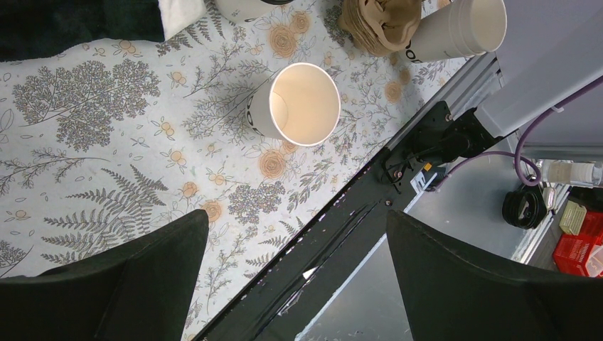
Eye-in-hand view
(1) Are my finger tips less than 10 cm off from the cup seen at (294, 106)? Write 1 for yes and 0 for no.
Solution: 0
